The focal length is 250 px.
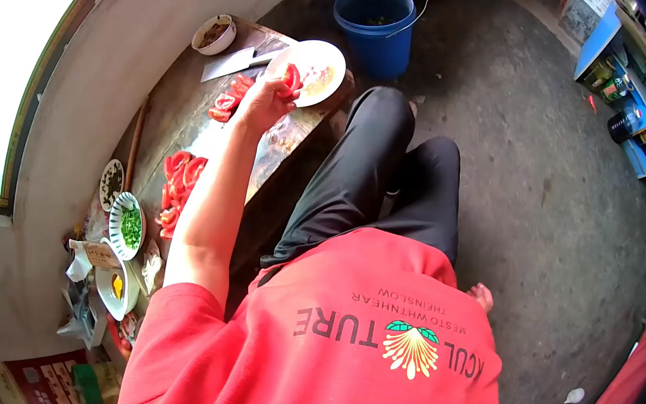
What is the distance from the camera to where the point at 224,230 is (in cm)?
30.0

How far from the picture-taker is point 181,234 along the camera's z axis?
273 millimetres

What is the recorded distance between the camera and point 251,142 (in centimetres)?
34.7

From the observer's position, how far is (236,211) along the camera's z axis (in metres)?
0.325

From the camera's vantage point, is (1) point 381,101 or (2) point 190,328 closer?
(2) point 190,328

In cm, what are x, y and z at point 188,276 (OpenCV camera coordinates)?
(-14.5, 8.2, 23.4)

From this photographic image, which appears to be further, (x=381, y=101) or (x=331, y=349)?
(x=381, y=101)

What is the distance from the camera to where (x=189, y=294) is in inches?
8.02

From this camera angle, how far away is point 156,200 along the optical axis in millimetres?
598

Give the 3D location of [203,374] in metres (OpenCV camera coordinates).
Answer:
(-0.083, 0.123, 0.130)

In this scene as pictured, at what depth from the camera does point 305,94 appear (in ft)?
1.590

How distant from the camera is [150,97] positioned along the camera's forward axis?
66.3cm

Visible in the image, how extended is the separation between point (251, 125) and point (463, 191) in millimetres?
925

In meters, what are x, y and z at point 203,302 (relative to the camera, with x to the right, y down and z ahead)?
(-0.114, 0.098, 0.207)

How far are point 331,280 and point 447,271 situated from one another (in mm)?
269

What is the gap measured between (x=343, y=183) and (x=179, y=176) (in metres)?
0.419

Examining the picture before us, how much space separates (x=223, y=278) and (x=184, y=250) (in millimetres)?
60

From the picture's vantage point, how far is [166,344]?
150mm

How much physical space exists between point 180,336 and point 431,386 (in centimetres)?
21.2

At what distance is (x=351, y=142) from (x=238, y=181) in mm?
182
